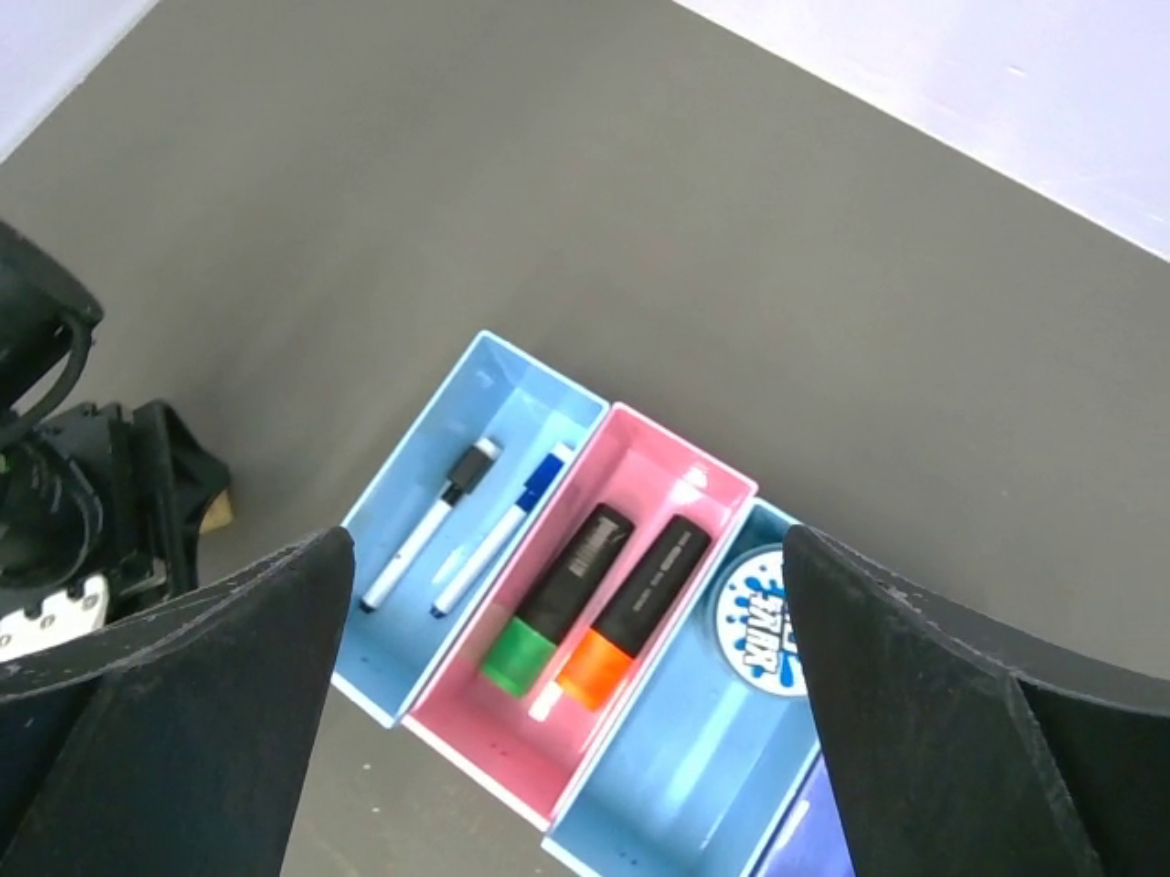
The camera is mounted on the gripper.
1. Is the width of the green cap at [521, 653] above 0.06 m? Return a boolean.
False
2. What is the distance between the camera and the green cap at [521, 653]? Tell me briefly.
Approximately 0.355 m.
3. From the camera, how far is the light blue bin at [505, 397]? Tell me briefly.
About 0.401 m from the camera.
